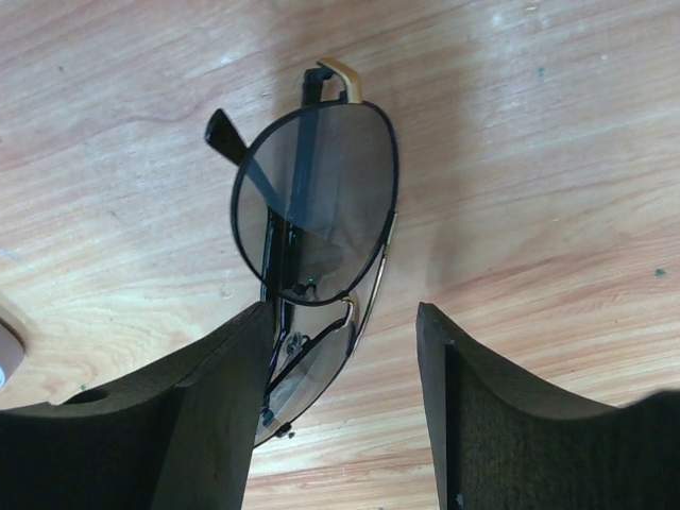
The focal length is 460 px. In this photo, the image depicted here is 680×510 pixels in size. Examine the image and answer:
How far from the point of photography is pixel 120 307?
17.5cm

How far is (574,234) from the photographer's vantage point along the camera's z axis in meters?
0.140

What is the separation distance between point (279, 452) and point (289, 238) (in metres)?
0.135

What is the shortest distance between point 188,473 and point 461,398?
0.164 feet

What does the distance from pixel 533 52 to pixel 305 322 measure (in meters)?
0.107

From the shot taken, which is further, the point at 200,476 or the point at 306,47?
the point at 306,47

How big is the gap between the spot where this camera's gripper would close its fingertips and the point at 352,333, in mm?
22

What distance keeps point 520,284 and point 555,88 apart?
0.066m

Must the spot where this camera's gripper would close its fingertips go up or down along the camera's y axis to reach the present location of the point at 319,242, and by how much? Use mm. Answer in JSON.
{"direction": "up", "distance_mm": 22}

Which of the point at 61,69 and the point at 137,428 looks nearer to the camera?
the point at 137,428

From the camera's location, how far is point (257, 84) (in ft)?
0.400

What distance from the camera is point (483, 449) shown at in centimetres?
6.8

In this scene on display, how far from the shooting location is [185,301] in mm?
171

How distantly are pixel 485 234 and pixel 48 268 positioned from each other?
6.00 inches

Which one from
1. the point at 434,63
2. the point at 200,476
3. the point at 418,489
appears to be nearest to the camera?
the point at 200,476

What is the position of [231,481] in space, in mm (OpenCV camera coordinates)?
(-24, 51, 104)

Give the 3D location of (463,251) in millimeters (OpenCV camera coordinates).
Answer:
(41, -1, 147)

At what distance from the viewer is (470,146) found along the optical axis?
126mm

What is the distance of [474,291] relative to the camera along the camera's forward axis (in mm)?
157

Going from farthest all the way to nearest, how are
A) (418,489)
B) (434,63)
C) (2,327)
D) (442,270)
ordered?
1. (418,489)
2. (2,327)
3. (442,270)
4. (434,63)

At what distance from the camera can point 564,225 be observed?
138mm

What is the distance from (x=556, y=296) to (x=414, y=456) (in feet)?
0.368

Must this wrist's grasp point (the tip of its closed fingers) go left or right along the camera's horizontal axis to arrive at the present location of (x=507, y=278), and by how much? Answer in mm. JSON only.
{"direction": "right", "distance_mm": 56}

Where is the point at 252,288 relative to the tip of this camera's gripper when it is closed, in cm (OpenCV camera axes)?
(-3.2, -0.7, 1.5)

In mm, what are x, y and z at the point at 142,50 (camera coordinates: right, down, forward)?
(-51, -53, 119)

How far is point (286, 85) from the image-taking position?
0.398 ft

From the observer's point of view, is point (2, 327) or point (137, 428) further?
point (2, 327)
